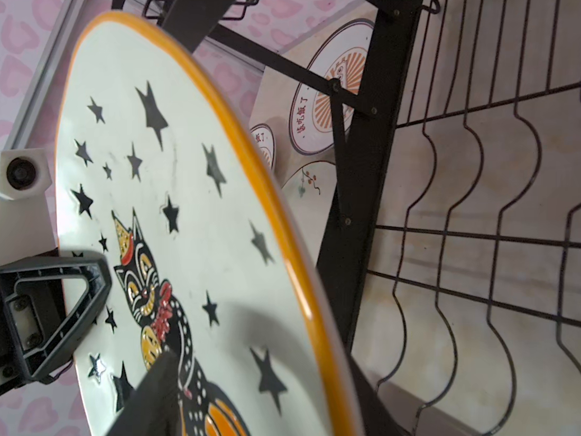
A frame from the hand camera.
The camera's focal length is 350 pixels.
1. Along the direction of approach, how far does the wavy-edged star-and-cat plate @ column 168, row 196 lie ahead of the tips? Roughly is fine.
approx. 3cm
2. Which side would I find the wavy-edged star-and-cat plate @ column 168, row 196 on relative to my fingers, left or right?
left
